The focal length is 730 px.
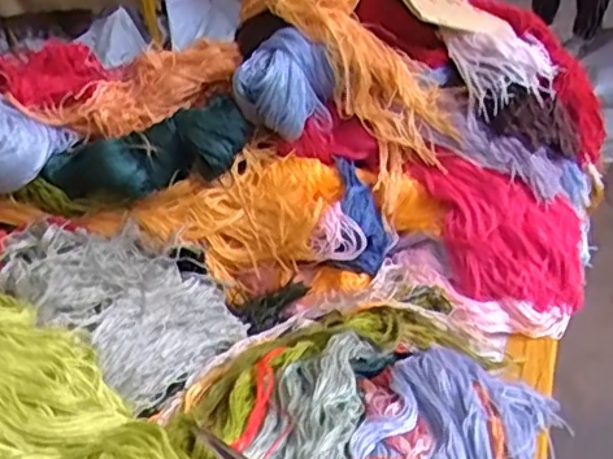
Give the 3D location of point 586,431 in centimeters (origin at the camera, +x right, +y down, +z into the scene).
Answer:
(54.9, 39.7, 142.4)

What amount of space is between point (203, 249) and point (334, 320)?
160 mm

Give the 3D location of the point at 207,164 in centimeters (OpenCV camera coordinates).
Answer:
(-9.3, -6.1, 68.9)

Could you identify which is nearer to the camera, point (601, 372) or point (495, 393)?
point (495, 393)

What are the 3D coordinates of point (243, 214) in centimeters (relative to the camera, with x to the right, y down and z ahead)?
(-6.1, -1.4, 70.9)

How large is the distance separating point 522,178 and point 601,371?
1007 millimetres

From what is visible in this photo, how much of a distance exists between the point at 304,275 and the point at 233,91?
0.195m

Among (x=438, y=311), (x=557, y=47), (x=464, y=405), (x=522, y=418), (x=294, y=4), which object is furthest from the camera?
(x=557, y=47)

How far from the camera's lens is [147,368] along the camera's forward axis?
0.575 m

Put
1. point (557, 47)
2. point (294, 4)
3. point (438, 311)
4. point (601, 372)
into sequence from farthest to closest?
point (601, 372)
point (557, 47)
point (294, 4)
point (438, 311)

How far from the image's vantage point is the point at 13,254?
648 millimetres

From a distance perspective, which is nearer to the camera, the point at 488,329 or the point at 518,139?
the point at 488,329

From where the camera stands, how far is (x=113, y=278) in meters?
0.620

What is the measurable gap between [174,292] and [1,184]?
0.670 feet

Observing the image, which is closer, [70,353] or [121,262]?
[70,353]

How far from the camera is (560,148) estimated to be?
2.536 ft

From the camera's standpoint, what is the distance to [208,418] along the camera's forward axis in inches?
21.34

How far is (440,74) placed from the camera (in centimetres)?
75.6

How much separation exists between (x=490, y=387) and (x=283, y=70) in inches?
13.91

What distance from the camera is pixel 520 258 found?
67.2 centimetres

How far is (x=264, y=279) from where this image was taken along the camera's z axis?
72.7cm

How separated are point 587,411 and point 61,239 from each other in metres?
1.195

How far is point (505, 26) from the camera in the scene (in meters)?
0.787
